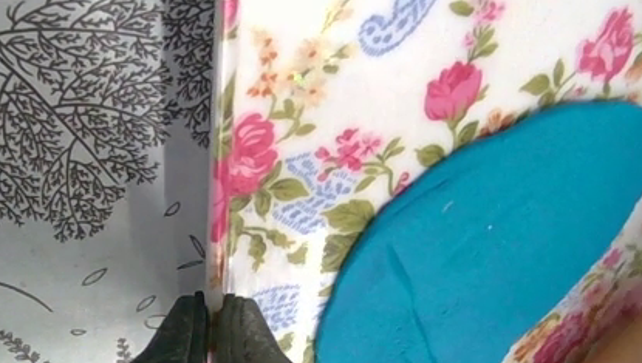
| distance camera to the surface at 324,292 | 168 mm |
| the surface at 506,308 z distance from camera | 218 mm |
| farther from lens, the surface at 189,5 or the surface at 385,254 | the surface at 385,254 |
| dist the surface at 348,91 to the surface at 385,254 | 49 mm |
